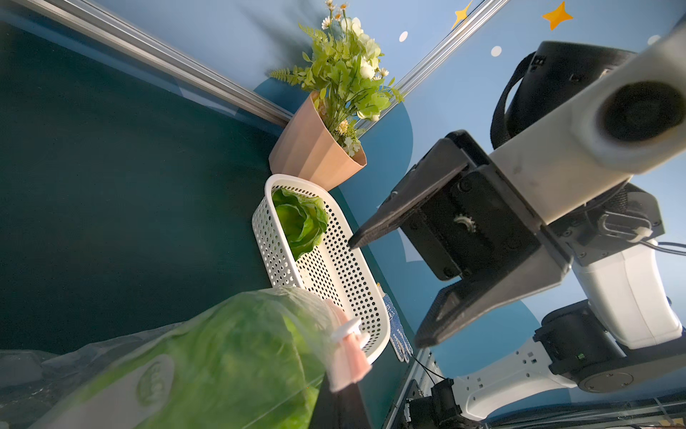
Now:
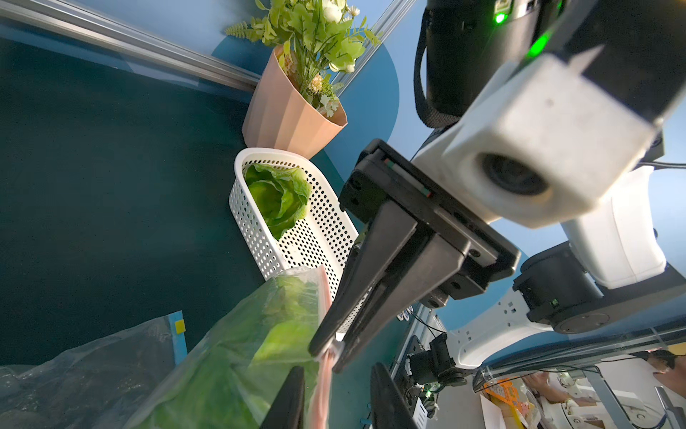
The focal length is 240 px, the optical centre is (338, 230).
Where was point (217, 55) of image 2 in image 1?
[259, 92]
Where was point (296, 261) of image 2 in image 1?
[307, 285]
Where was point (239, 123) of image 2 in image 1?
[267, 152]
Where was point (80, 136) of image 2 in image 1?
[131, 143]
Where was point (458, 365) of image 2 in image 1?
[464, 413]
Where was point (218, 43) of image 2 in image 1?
[261, 82]
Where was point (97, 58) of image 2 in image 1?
[157, 81]
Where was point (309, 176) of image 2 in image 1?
[326, 207]
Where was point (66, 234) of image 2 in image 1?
[105, 229]
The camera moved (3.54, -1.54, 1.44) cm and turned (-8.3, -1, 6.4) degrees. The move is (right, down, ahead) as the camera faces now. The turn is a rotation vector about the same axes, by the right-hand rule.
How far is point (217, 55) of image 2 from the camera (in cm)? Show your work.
Match in image 1: (259, 92)
Lens distortion: small, but non-square pixels can throw off triangulation
Depth ≈ 47.0 cm
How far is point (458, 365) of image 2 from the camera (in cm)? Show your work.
Match in image 1: (464, 413)
Lens distortion: small, but non-square pixels can throw off triangulation
Depth ≈ 46.5 cm
